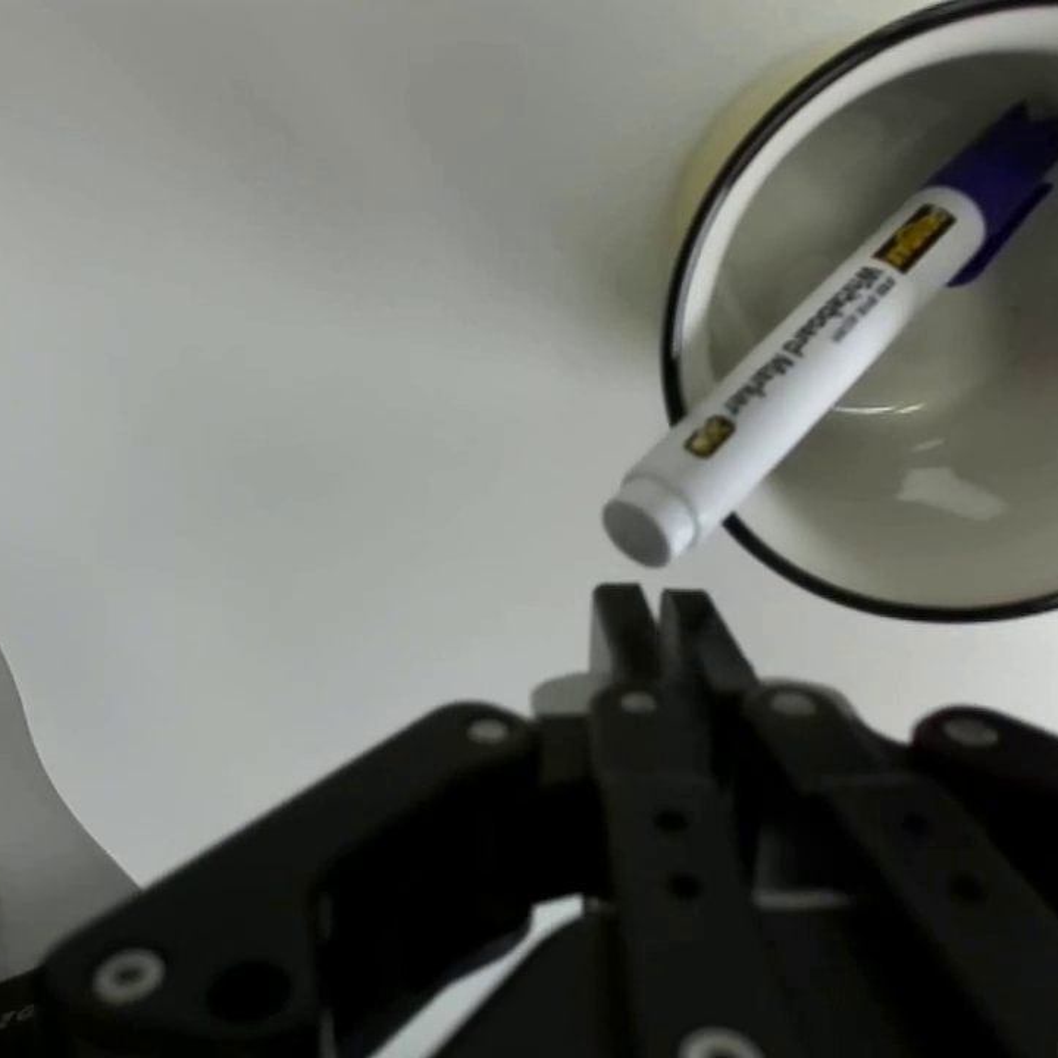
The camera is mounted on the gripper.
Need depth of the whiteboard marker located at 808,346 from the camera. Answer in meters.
around 0.160 meters
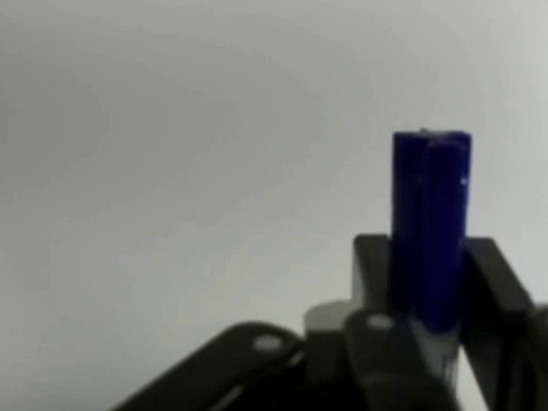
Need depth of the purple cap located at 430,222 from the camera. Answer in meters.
around 0.147 meters
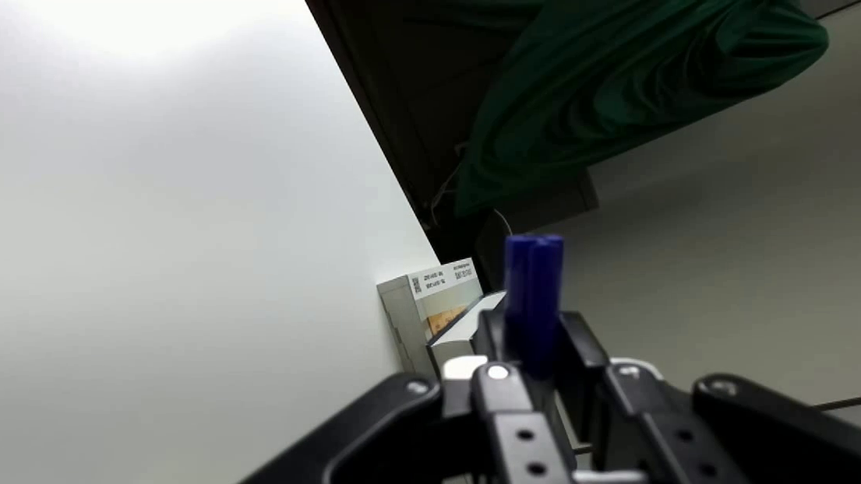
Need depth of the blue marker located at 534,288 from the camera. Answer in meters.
around 0.150 meters
